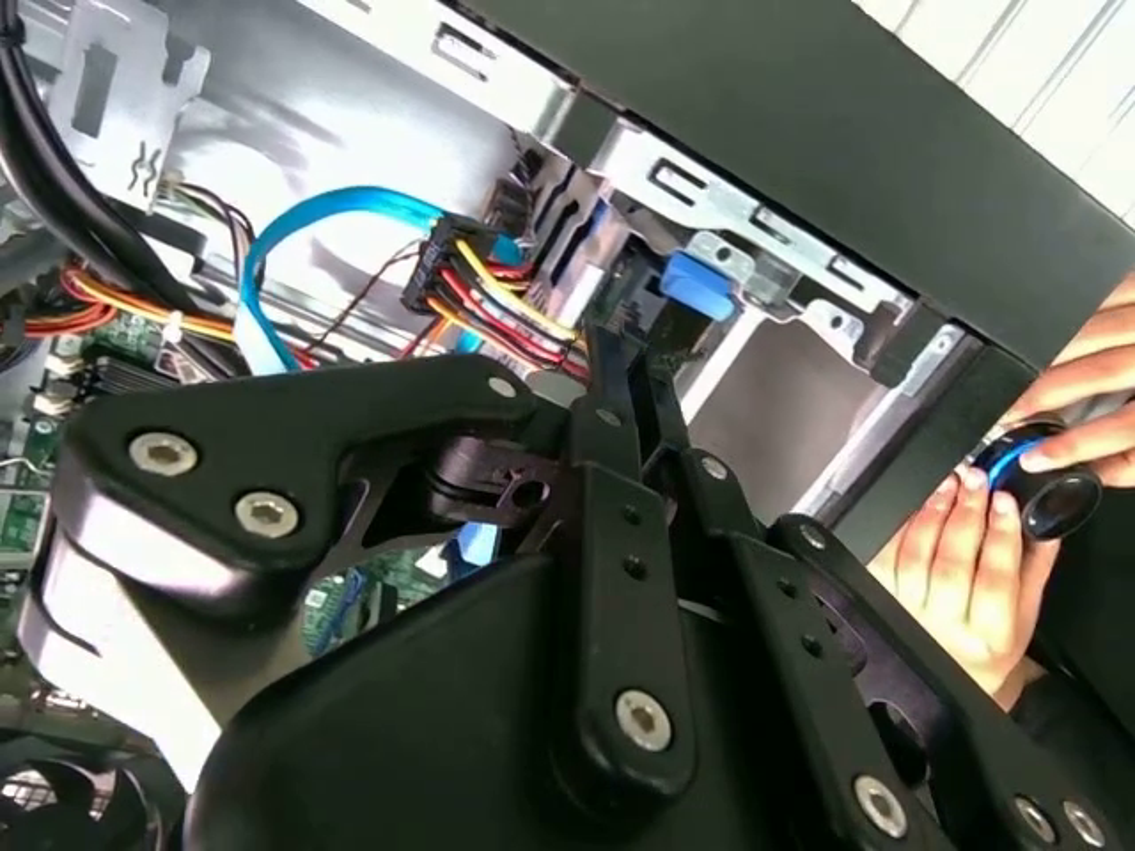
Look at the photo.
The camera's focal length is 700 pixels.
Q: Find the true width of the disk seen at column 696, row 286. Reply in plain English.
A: The estimated width of the disk seen at column 696, row 286 is 0.4 inches.
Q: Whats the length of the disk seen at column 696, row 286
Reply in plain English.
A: In the real world, the longest dimension of the disk seen at column 696, row 286 is about 0.7 inches.
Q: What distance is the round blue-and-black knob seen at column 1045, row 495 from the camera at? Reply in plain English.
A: The camera is separated from the round blue-and-black knob seen at column 1045, row 495 by 14.5 inches.
